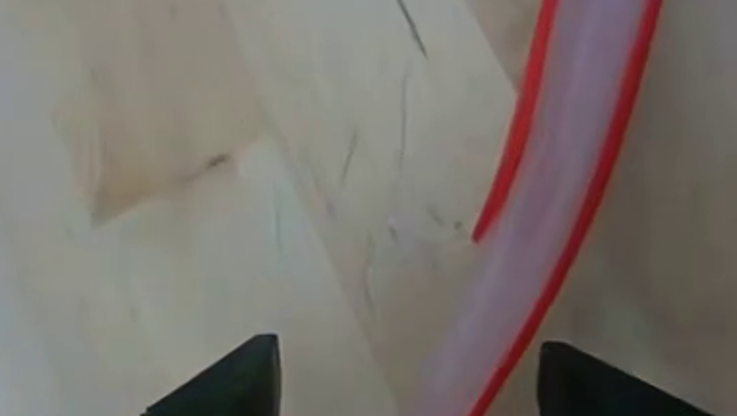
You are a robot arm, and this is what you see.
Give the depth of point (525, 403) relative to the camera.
14.8 cm
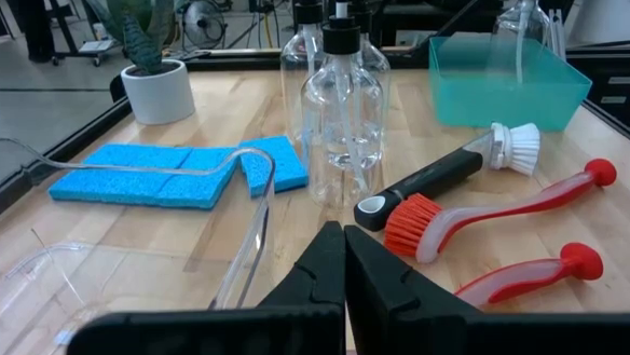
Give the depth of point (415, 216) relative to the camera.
32.2 cm
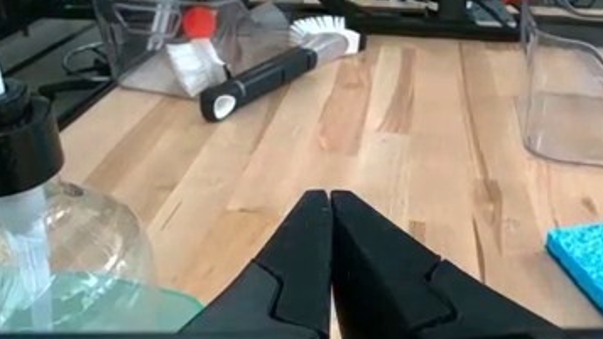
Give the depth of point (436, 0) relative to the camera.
73.3 cm
